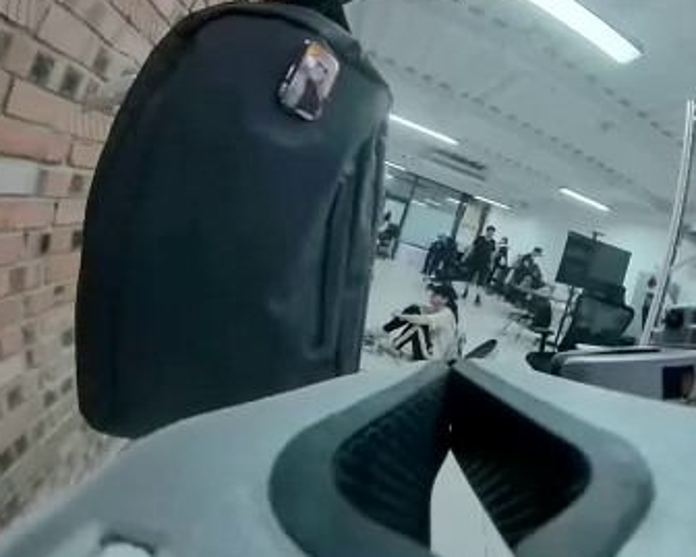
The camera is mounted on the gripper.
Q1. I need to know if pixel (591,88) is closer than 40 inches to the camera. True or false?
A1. False.

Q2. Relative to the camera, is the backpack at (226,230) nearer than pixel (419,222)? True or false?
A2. True.

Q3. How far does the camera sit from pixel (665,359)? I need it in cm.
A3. Pixel (665,359) sits about 11.9 centimeters away.

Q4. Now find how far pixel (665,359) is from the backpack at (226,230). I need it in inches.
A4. It comes to 12.5 inches.

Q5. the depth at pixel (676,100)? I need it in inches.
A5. Pixel (676,100) sits about 54.3 inches away.

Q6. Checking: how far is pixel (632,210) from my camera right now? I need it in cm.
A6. 315.0 centimeters.

